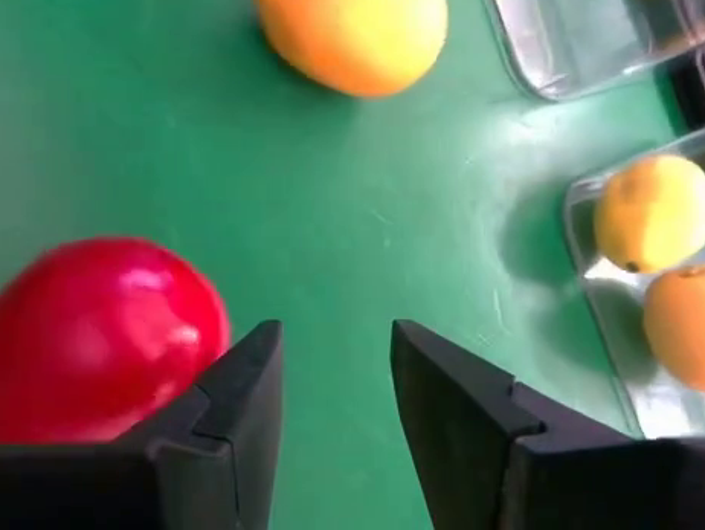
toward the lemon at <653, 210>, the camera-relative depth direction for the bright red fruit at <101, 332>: farther
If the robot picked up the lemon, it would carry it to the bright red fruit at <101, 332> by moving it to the left in the frame.
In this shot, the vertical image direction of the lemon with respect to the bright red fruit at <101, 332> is up.
